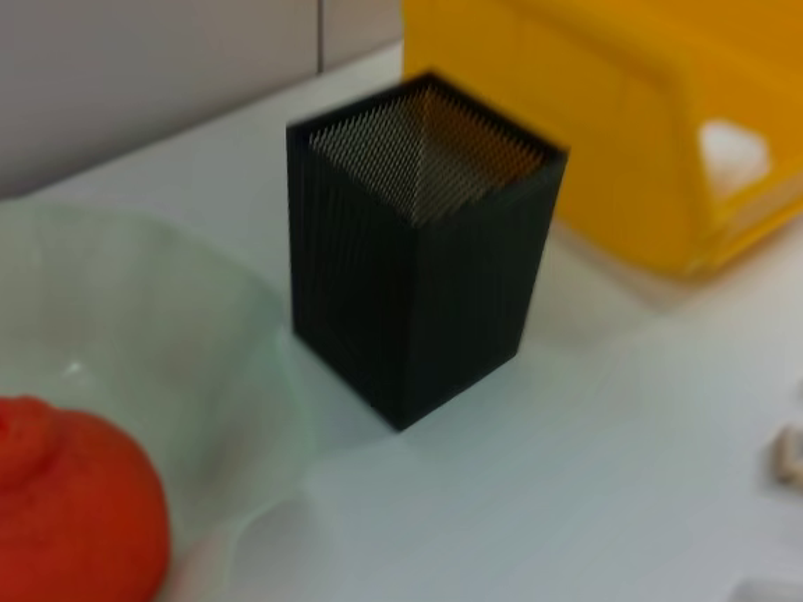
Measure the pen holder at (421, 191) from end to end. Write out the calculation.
Actual span ≈ 13.0 cm
Opposite edges: (362, 395), (443, 80)
Apparent span = √((443 - 362)² + (395 - 80)²) = 325 px
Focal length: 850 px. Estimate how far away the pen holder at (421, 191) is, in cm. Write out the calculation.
Distance = focal length × actual span / apparent span = 850 × 13.0 / 325 = 34.0 cm
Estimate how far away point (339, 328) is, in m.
0.34
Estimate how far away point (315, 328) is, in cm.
35.5
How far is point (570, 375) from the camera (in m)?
0.37
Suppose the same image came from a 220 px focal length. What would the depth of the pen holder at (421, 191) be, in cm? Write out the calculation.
Distance = focal length × actual span / apparent span = 220 × 13.0 / 325 = 8.8 cm
